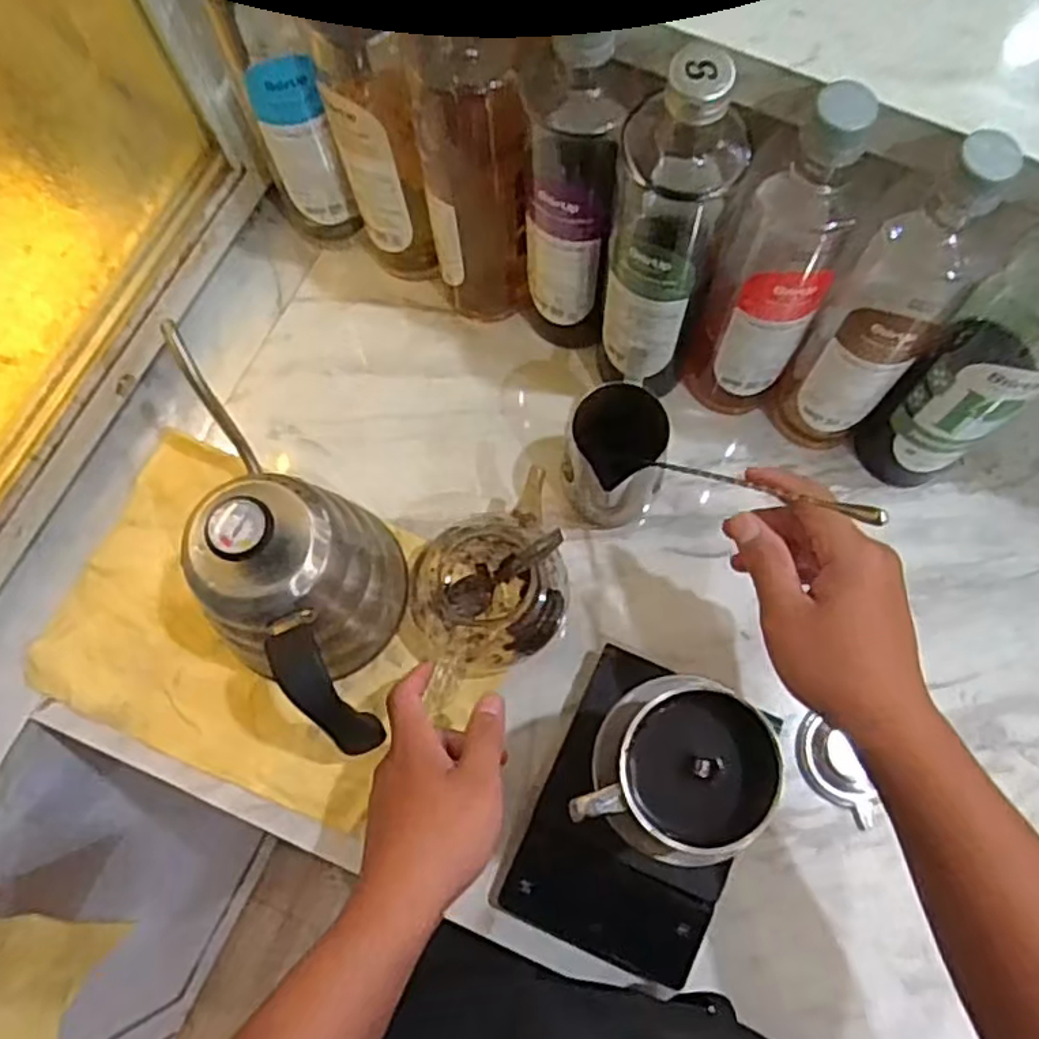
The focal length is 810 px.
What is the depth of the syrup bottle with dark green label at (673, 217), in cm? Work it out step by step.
Endpoints: (720, 47), (604, 378)
Physical size ~ 22.1 cm
Apparent size = sqrt((720 - 604)**2 + (378 - 47)**2) = 351 px
Distance from the camera = focal length * physical size / apparent size = 810 * 22.1 / 351 = 51.0 cm
